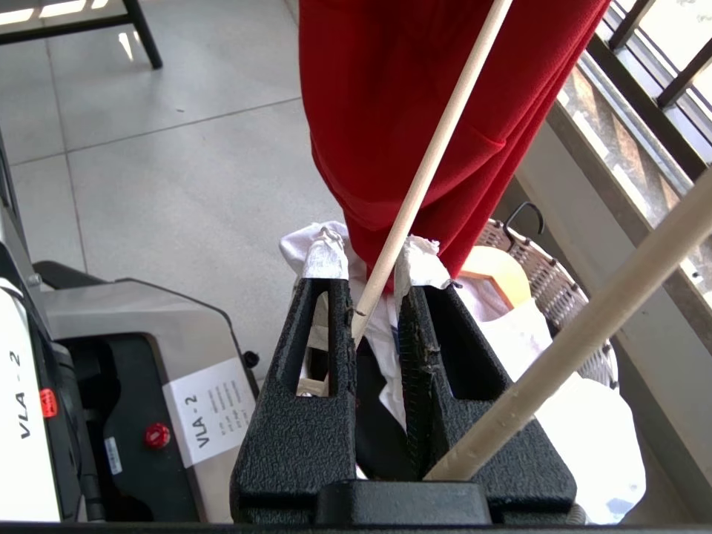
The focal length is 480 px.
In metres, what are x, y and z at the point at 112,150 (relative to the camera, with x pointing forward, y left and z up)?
(1.021, 0.535, 0.258)

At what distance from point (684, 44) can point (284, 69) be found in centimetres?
81.9

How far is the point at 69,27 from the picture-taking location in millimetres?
1049

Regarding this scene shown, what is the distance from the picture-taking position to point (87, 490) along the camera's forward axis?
1.246 ft

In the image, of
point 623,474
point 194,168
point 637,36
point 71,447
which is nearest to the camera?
point 71,447

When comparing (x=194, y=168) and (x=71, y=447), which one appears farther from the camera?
(x=194, y=168)

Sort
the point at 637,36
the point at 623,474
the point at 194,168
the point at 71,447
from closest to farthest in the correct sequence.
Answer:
the point at 71,447 → the point at 623,474 → the point at 637,36 → the point at 194,168

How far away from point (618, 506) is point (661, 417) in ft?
1.429

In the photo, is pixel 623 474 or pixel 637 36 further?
pixel 637 36

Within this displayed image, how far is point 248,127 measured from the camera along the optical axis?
1.083 meters

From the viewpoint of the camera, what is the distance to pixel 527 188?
0.968 m

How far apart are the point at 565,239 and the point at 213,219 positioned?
68.6 cm

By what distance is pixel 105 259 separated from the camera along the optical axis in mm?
907

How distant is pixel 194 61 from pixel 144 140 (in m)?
0.268

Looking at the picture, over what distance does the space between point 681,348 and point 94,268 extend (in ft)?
3.319

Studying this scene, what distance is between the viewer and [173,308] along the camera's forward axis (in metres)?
0.610

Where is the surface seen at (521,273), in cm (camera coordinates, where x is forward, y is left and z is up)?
(57.8, -19.7, -0.7)

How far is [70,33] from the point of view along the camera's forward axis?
1.060 m

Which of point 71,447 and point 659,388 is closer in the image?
point 71,447

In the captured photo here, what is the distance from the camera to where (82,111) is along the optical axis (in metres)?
1.063

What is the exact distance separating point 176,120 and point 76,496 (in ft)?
3.021

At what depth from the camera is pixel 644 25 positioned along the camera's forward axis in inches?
29.71

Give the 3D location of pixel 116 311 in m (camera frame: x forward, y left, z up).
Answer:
(0.604, 0.310, -0.057)
